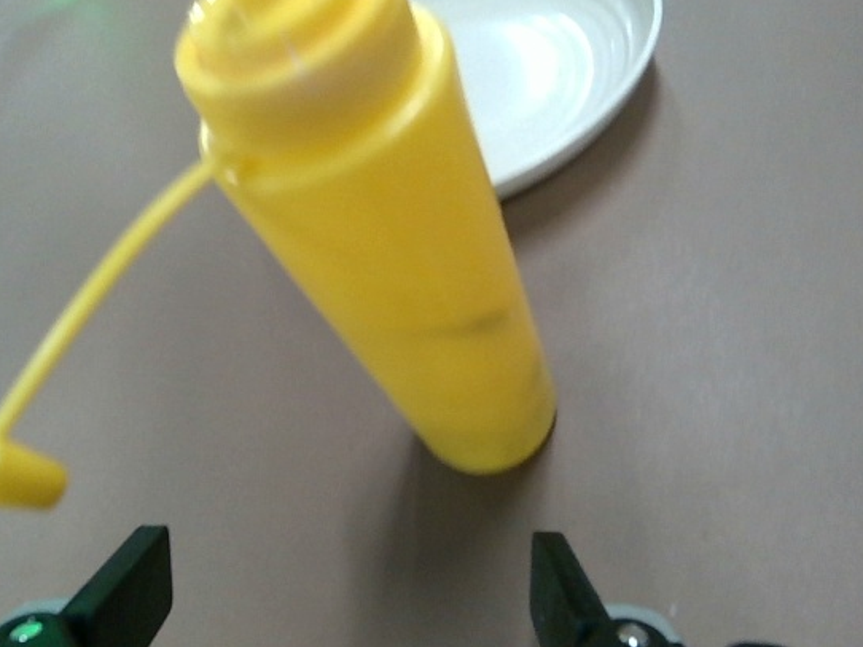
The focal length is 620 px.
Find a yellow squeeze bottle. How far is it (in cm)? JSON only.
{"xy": [320, 82], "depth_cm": 8.9}
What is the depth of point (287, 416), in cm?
24.2
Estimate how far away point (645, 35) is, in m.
0.252
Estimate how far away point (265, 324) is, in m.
0.273
